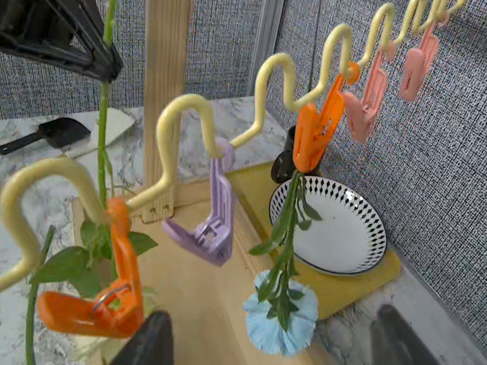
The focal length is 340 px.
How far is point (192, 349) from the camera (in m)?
0.422
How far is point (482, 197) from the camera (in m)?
0.489
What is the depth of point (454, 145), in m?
0.525
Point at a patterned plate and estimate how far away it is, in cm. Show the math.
Position in the image: (341, 246)
Edge pixels: (333, 274), (350, 189)
Apparent size = √((350 - 333)² + (274 - 189)²) = 87 px
Real size ≈ 15.4 cm
Depth = focal length · real size / apparent size = 340 · 15.4 / 87 = 60.2 cm
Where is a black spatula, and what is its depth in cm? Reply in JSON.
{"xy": [63, 131], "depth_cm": 66.5}
